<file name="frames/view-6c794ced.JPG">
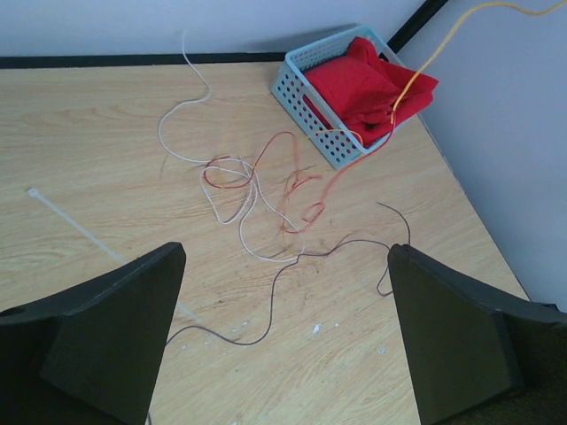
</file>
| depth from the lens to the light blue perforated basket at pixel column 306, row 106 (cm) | 58.3 |
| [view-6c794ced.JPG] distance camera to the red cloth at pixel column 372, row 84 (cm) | 67.9 |
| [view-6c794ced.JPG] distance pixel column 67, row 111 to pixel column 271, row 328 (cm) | 37.8 |
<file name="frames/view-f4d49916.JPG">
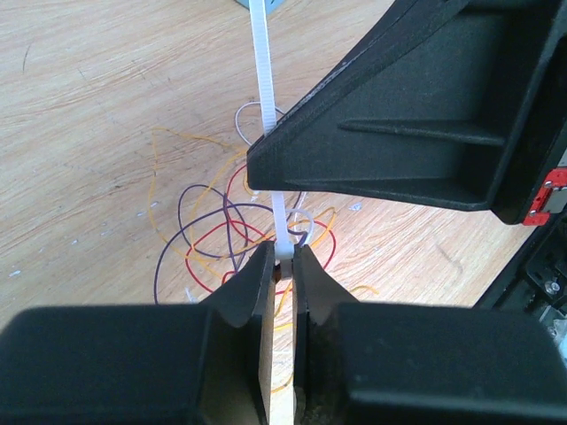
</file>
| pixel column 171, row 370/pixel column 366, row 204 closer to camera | pixel column 171, row 370 |
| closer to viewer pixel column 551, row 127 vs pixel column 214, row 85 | pixel column 551, row 127 |
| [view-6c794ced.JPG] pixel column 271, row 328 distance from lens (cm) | 44.9 |
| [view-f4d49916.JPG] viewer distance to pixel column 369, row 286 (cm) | 36.8 |
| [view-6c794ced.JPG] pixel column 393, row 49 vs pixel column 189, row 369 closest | pixel column 189, row 369 |
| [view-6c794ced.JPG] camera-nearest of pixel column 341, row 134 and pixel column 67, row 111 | pixel column 67, row 111 |
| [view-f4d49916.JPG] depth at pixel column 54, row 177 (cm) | 34.5 |
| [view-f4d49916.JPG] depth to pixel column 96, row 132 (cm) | 37.2 |
